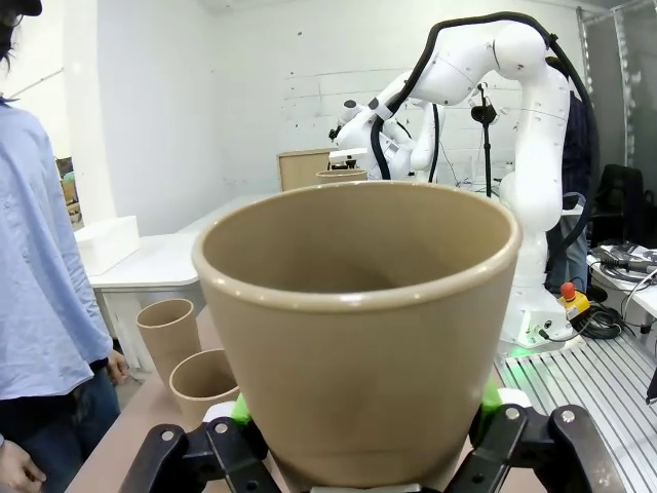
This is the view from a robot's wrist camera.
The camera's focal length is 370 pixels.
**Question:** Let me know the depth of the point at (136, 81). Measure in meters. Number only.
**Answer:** 1.86

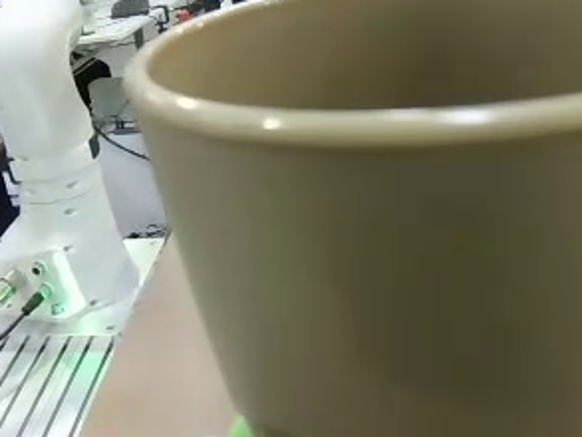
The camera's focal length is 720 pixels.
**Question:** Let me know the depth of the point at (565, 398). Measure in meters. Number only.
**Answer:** 0.06

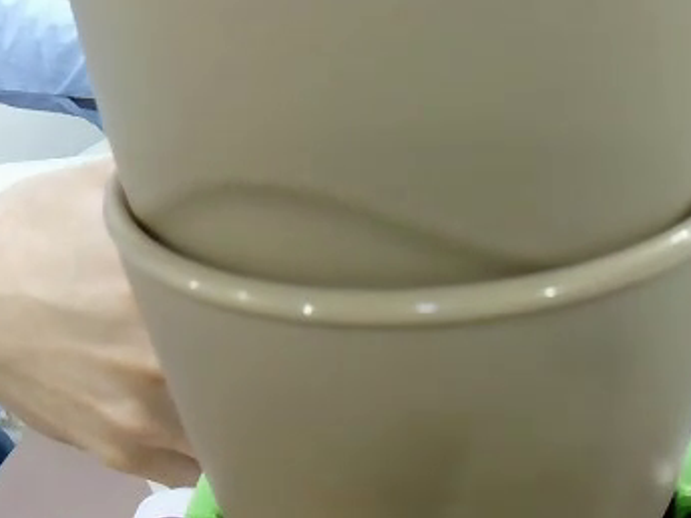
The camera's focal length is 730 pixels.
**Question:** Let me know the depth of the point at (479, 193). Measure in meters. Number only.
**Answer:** 0.06

